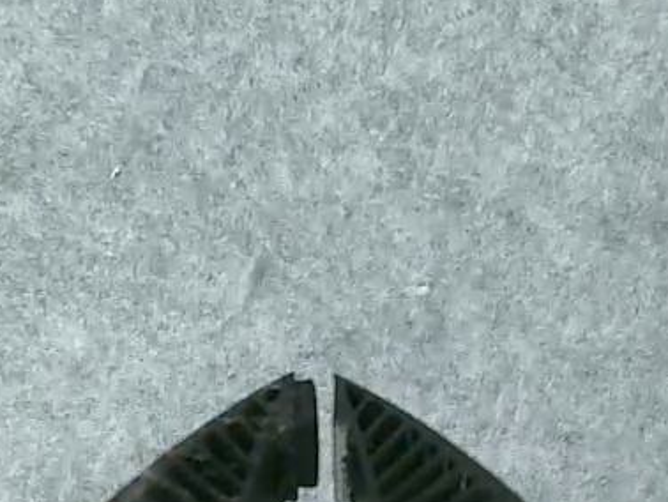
more remote of the surface at x=467, y=20 and the surface at x=294, y=446	surface at x=467, y=20
the surface at x=573, y=285 depth estimate (inches)	10.8
Euclidean the surface at x=366, y=85–the surface at x=23, y=115 (inches)	4.4
